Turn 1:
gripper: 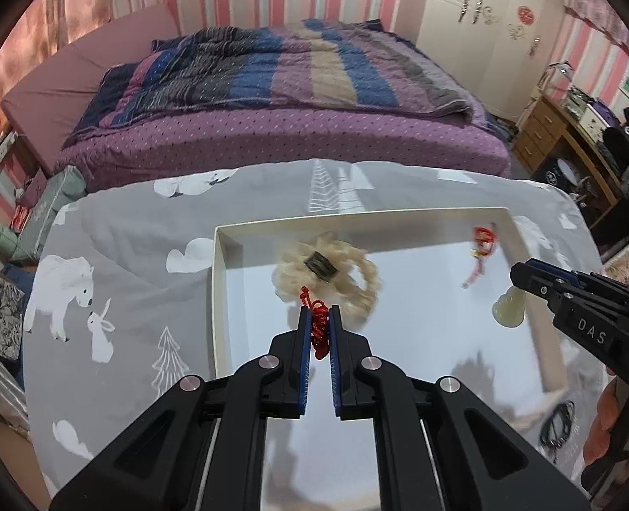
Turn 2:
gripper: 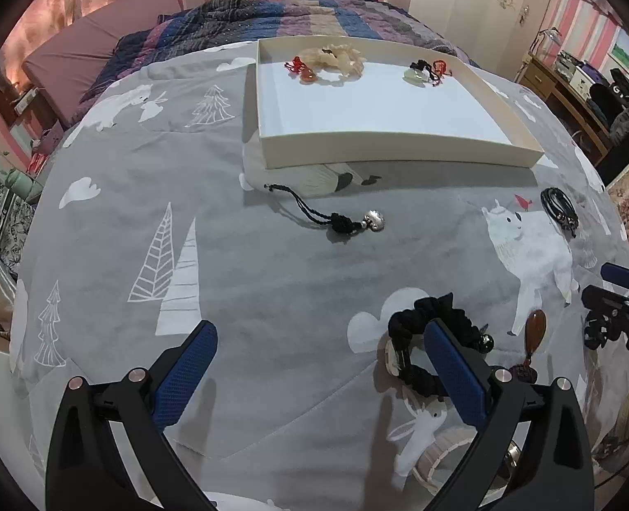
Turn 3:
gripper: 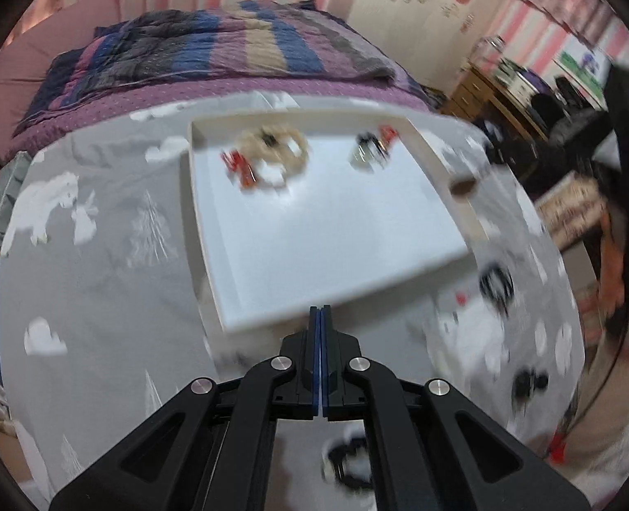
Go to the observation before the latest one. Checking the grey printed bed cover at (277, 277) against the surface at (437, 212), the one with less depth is the grey printed bed cover at (277, 277).
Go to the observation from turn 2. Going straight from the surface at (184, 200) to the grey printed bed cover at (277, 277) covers 9.7 cm.
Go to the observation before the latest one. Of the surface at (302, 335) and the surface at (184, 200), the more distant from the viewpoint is the surface at (184, 200).
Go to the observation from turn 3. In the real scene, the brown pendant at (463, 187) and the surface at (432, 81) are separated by 304.9 cm, point to point.
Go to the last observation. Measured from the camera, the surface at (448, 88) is 231.1 cm away.
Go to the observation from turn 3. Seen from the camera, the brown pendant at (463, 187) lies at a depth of 22.5 cm.
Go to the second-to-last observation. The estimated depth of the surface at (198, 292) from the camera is 14.8 cm.
